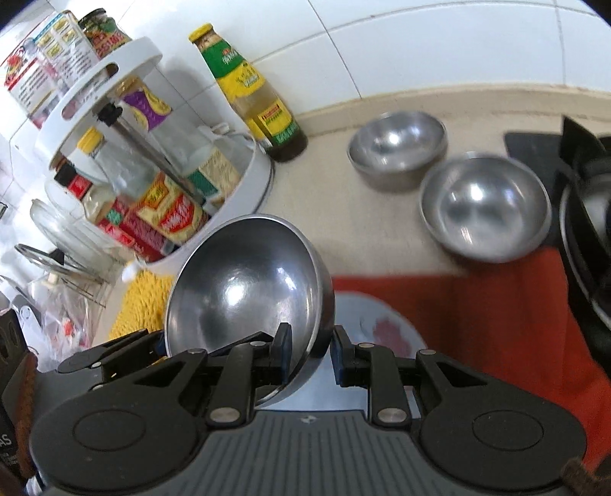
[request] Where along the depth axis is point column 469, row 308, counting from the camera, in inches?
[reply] Around 7.5 inches.
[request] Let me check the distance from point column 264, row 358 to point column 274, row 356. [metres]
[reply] About 0.003 metres apart.
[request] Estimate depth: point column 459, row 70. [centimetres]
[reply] Close to 26.1 centimetres.
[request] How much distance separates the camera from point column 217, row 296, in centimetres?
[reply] Looks like 17.9 centimetres.
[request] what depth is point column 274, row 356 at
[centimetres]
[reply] 9.6 centimetres, roughly.
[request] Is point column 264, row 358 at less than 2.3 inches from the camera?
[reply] No.
